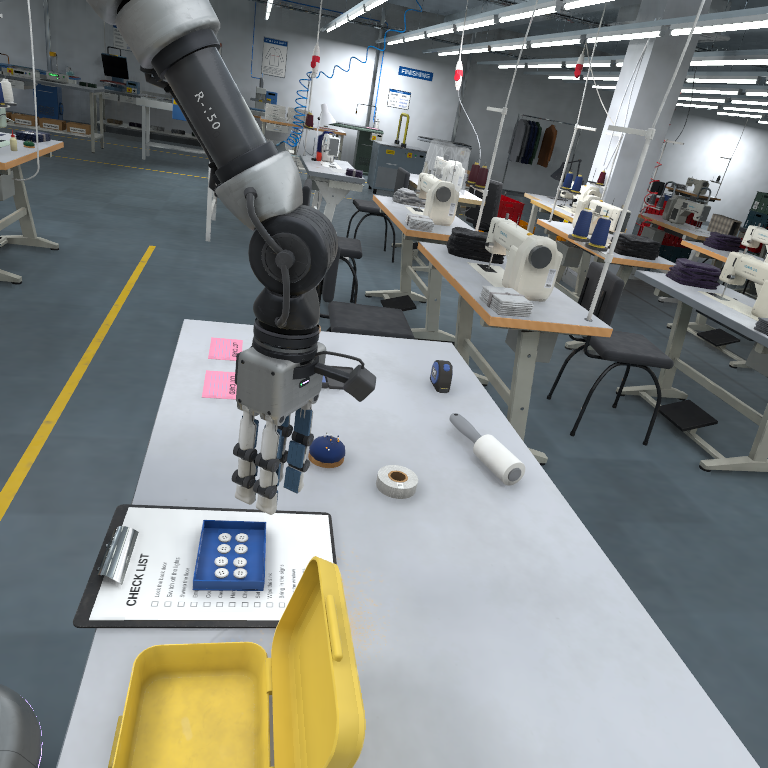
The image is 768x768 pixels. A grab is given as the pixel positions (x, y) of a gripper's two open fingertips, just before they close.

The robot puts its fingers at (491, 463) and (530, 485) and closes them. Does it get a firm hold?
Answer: No

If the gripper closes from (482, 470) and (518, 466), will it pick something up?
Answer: Yes

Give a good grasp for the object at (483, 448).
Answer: [[490, 476], [529, 471]]

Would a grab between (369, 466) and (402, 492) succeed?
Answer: No

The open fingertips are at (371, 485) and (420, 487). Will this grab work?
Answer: Yes

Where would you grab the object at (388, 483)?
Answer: [[371, 479], [421, 490]]

